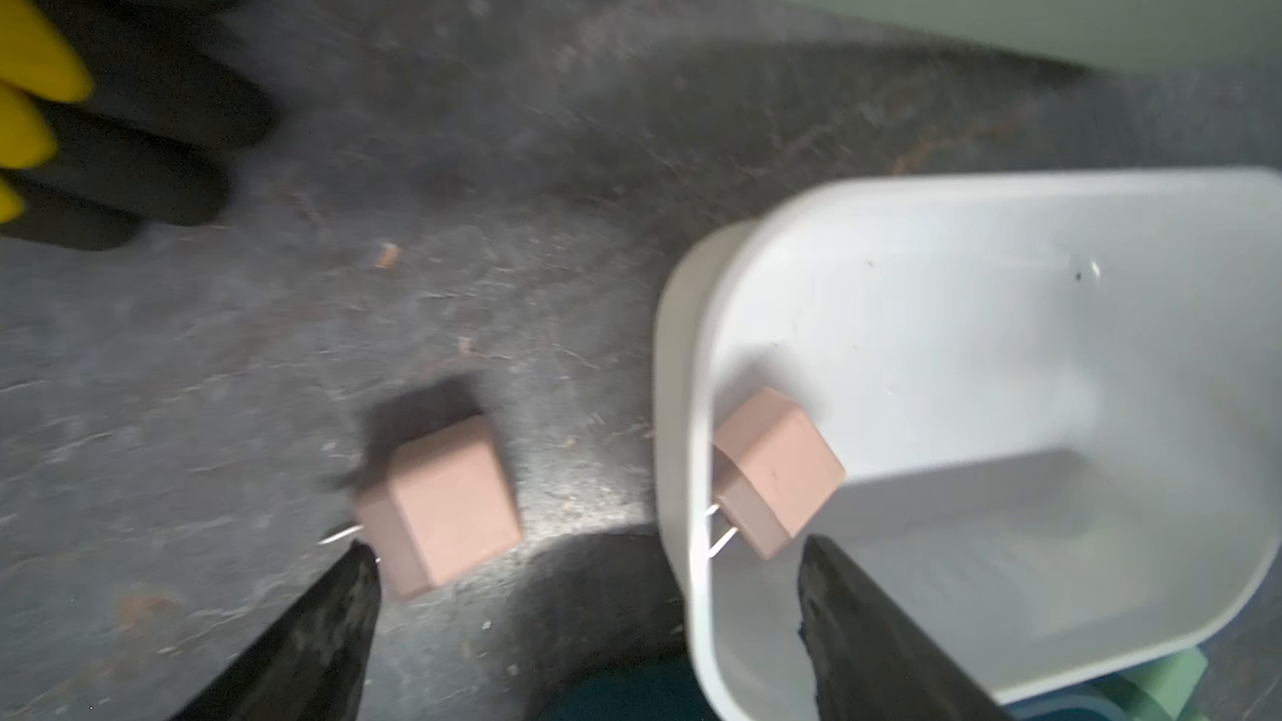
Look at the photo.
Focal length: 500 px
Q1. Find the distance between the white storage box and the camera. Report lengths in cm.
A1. 22.6 cm.

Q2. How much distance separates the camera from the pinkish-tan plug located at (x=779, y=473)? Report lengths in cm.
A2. 18.0 cm.

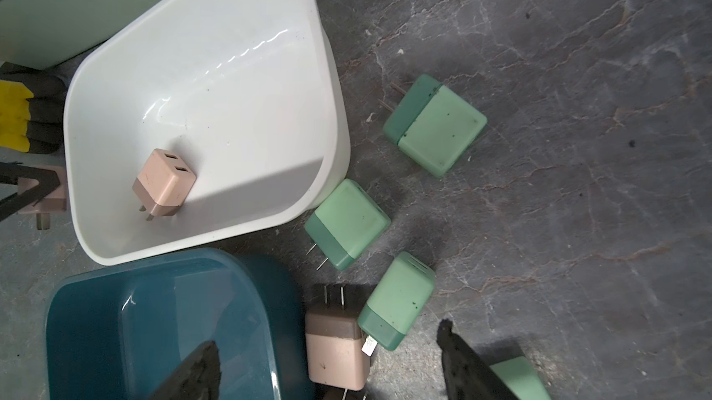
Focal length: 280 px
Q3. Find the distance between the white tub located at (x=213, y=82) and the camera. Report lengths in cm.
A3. 26.5 cm.

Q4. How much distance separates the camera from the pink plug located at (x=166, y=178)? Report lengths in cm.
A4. 25.3 cm.

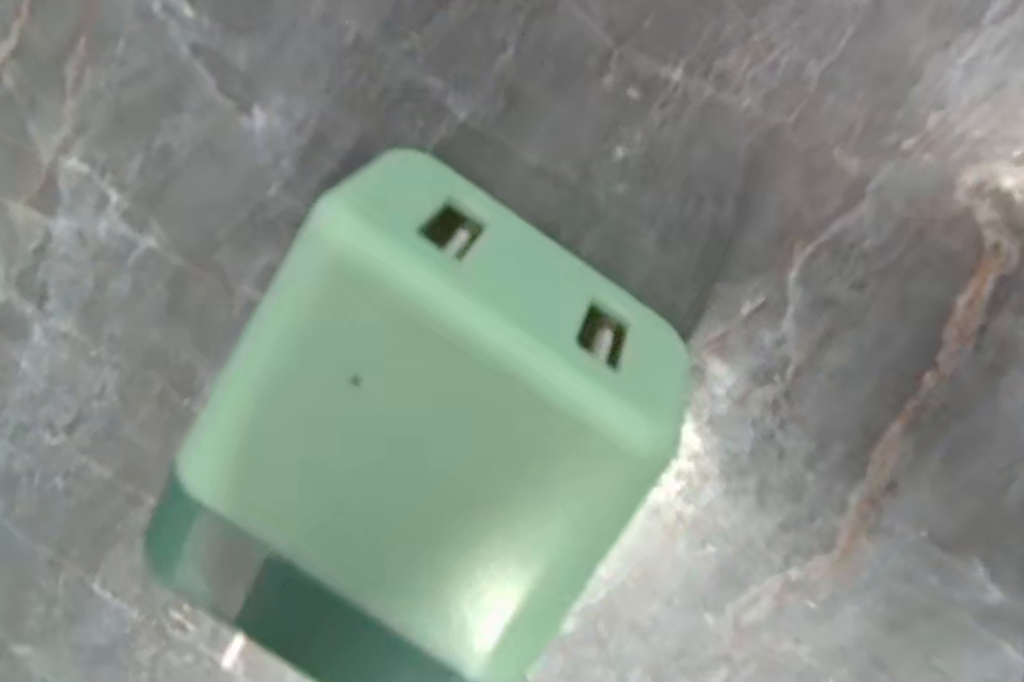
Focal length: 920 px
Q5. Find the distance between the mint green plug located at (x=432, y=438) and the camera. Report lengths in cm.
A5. 8.6 cm.

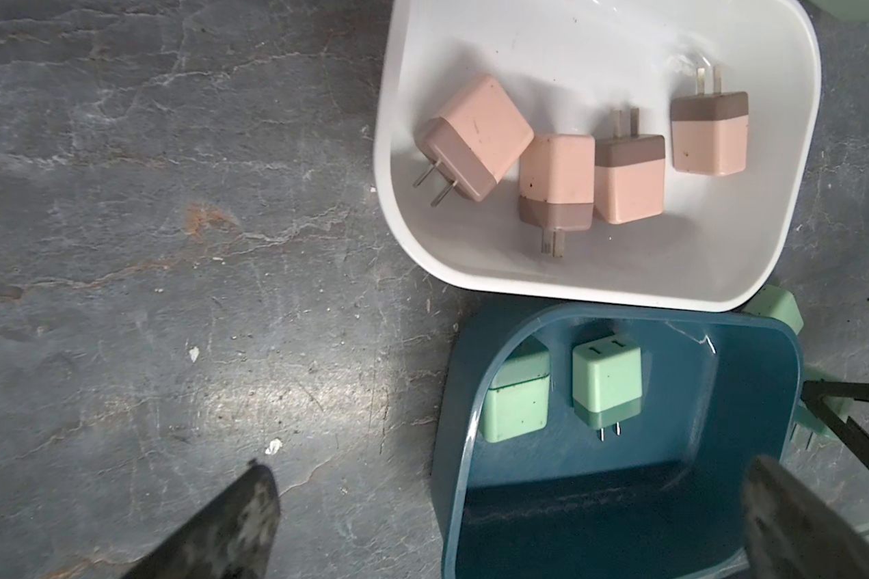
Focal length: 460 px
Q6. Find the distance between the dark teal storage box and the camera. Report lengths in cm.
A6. 30.8 cm.

